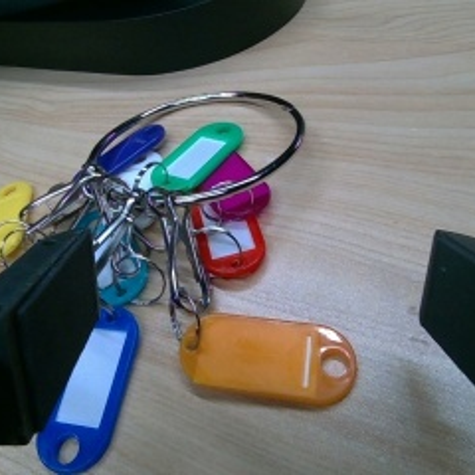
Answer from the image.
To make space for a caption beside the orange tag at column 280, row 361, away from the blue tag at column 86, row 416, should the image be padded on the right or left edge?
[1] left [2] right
2
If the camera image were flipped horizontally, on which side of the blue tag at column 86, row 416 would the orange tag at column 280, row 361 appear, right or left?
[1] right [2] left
2
